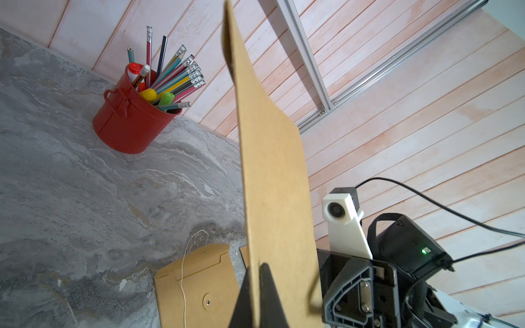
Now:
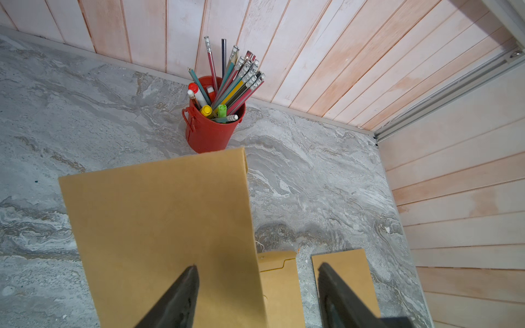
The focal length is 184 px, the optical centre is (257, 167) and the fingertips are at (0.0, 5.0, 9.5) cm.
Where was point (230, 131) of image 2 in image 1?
[166, 122]
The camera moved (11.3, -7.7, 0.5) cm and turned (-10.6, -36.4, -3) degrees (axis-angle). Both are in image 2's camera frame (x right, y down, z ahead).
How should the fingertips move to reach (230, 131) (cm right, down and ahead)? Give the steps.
In image 1: (166, 122)
Lens distortion: small
Without the rotation = (166, 122) rotated by (10.6, 36.4, 3) degrees = (292, 87)
Disparity in x = 292 - 230 = 62 px
Pixels from centre = 292 - 257 = 35 px
Depth = (focal length * move right - pixels from centre * move ahead) / disparity = (184 * 11.3 - 35 * 0.5) / 62 = (2079.2 - 17.5) / 62 = 2061.7 / 62 = 33.3 cm
Right of the camera: about -5.0 cm
Down from the camera: about -6.2 cm
From the fingertips = (right, down, depth) - fingertips = (-5.0, -6.2, 33.3) - (0.0, 5.0, 9.5) = (-5.0, -11.2, 23.8) cm
Would the fingertips close on that exact spot? no
